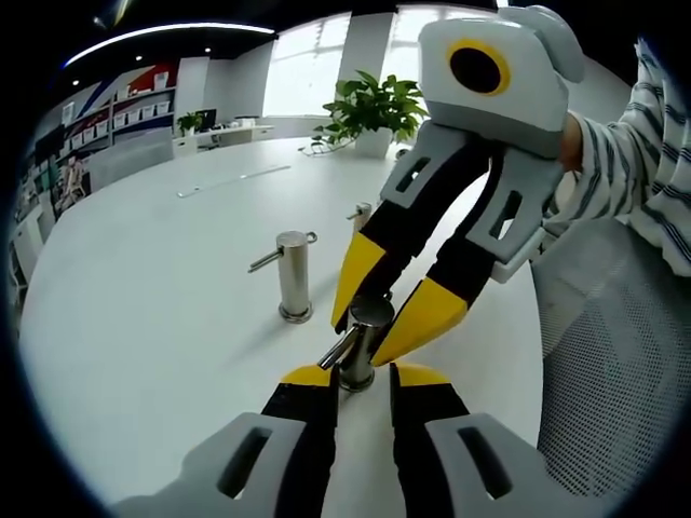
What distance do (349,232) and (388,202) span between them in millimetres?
174

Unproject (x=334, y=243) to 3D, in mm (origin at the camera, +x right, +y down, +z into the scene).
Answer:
(-29, -23, 258)

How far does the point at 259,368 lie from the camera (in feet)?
0.407

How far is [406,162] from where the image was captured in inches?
4.49

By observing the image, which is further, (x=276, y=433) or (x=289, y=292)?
(x=289, y=292)

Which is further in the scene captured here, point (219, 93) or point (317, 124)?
point (219, 93)

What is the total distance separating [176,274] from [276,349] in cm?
13.7

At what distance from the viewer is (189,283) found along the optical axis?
0.168 m

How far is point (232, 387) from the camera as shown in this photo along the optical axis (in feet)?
0.354

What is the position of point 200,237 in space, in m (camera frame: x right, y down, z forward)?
(-0.194, -0.031, 0.226)

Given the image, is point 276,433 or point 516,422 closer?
point 276,433

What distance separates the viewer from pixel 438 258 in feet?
0.297

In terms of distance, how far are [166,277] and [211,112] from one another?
3760 mm

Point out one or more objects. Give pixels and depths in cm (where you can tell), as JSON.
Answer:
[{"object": "cotter pin", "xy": [336, 351]}, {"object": "plant", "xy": [373, 109], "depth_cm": 68.1}]

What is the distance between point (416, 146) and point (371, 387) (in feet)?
0.482

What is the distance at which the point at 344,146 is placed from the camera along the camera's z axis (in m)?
0.906

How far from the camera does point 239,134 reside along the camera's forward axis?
2622 mm

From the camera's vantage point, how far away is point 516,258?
0.248 ft
